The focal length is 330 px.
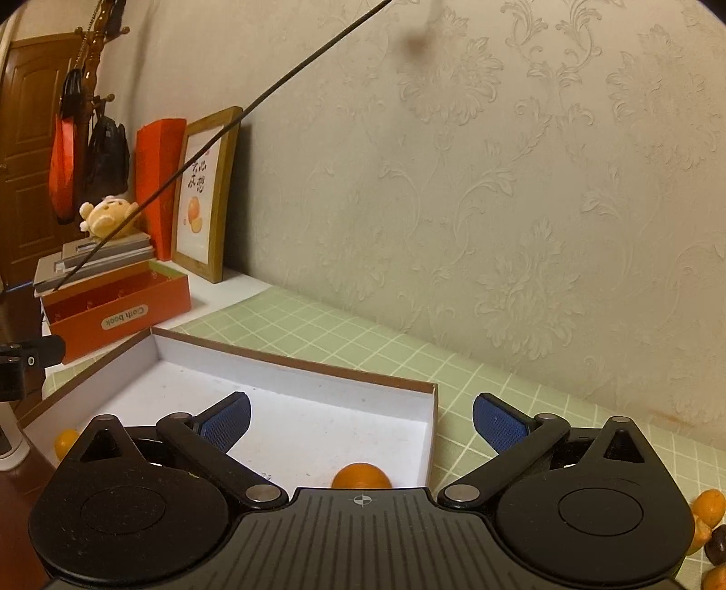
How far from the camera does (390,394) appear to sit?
0.965 feet

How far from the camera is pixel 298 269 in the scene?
1.943 feet

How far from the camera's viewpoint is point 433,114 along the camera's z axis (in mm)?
361

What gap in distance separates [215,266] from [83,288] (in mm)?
269

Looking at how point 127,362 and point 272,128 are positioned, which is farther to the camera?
point 272,128

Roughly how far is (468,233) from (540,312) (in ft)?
0.422

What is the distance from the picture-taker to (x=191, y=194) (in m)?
0.658

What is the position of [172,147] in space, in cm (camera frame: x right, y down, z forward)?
(-46.7, -40.9, 66.7)

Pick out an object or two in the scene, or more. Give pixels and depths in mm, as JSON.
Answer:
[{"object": "white-lined box", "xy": [295, 408], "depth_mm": 310}, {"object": "green-gridded desk", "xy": [453, 363], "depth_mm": 387}]

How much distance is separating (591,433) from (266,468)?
23.3 cm

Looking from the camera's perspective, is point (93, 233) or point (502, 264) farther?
point (93, 233)

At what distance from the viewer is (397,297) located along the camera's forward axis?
480 millimetres

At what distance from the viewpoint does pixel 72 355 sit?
334 mm

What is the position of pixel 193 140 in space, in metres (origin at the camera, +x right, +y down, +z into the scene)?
(-0.391, -0.399, 0.637)

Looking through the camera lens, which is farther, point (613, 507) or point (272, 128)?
point (272, 128)

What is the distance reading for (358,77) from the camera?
0.401 meters

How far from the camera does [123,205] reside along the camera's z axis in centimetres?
72.0

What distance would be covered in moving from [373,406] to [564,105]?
37.3 centimetres
